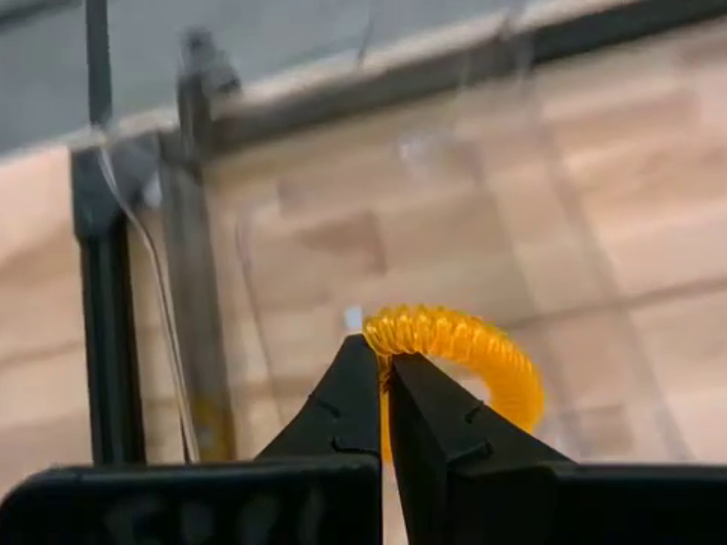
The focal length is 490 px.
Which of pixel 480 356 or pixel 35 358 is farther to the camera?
pixel 35 358

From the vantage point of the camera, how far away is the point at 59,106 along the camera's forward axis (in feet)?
4.695

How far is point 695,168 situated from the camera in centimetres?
26.3

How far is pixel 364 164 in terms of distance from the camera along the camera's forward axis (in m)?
0.293

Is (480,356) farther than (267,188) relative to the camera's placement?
No

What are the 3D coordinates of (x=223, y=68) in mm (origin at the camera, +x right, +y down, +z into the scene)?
(-88, -127, 303)

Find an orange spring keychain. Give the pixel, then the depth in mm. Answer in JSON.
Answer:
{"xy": [456, 341], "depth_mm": 101}

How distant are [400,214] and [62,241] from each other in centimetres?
22.4

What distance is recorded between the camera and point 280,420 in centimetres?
26.9

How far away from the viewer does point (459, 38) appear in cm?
29.1

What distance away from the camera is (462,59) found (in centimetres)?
28.7

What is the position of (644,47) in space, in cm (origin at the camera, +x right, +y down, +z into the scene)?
(15.7, -12.6, 28.1)

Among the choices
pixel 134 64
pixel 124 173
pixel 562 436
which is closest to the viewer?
pixel 562 436

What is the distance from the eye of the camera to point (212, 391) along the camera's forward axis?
0.889 ft

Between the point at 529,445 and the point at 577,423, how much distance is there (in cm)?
20.8

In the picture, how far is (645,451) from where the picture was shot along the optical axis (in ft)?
0.785

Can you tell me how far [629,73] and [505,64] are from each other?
0.068 metres

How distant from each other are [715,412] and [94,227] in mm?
346
